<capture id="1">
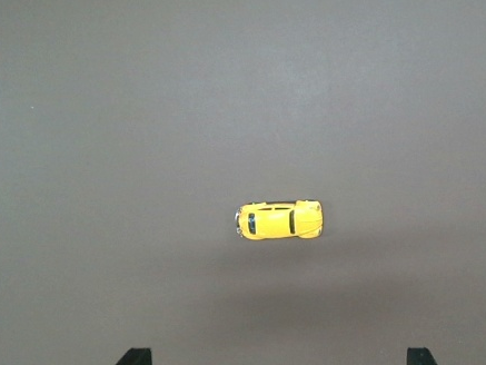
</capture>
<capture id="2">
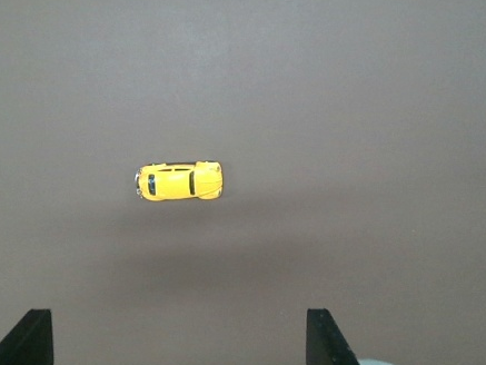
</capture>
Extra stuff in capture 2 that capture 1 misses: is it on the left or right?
right
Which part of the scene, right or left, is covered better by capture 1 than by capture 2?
left
